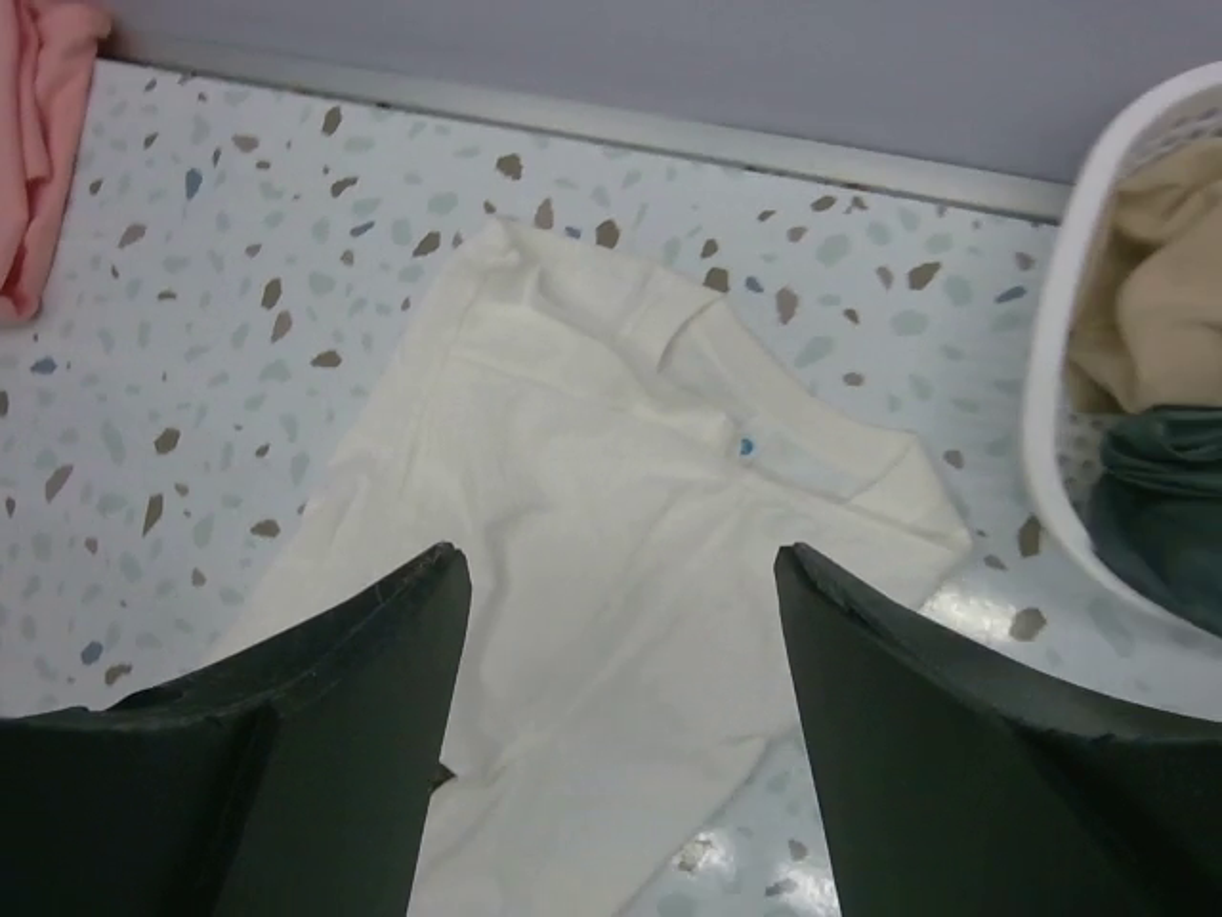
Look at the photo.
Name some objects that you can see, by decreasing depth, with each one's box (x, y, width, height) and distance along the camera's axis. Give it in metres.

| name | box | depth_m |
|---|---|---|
| white cloth | [218, 222, 750, 695] | 0.414 |
| white laundry basket | [1022, 63, 200, 556] | 0.375 |
| beige cloth | [1067, 139, 155, 274] | 0.327 |
| dark green cloth | [1086, 407, 136, 229] | 0.314 |

